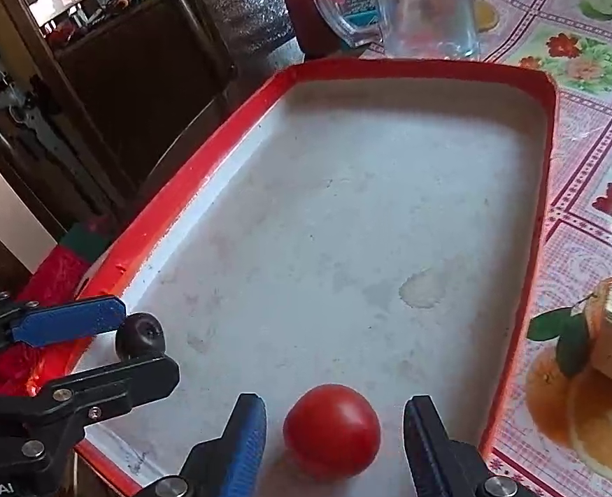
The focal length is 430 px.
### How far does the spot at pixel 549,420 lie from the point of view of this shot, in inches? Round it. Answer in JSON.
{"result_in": 5}

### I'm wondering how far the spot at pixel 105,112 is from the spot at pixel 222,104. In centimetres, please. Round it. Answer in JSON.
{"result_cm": 78}

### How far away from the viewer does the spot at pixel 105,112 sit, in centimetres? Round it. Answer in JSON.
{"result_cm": 106}

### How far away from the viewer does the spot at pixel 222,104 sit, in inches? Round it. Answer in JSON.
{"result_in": 19}

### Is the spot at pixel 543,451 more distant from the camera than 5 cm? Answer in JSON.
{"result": true}

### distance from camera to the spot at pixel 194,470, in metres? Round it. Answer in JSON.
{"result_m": 0.08}

